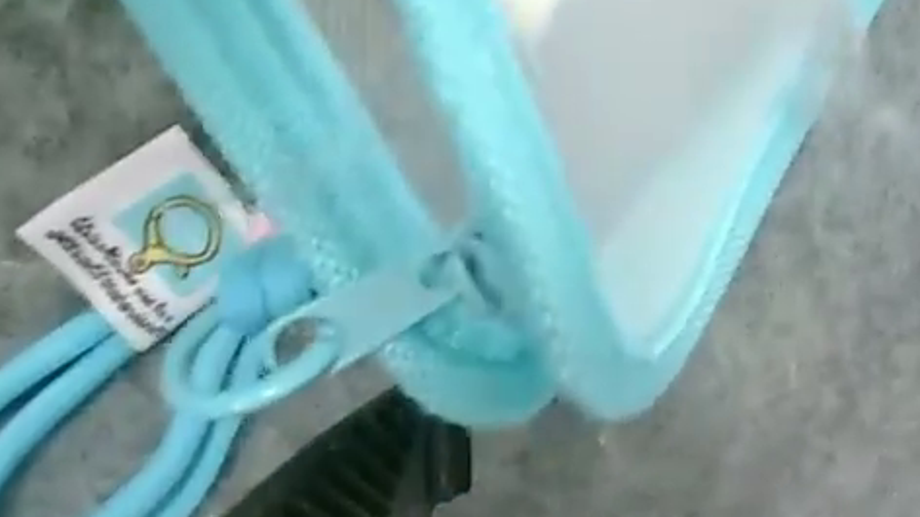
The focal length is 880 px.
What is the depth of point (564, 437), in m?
0.196
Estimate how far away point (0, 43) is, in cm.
14.6
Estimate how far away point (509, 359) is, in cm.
11.3
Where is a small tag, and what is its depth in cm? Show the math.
Position in the image: (131, 237)
Edge pixels: (81, 293), (217, 171)
Span in the image = √((217 − 81)² + (293 − 171)²) = 183 px
Actual span ≈ 3.1 cm
Distance from the camera = focal length × actual span ÷ span in the image = 880 × 3.1 ÷ 183 = 14.9 cm
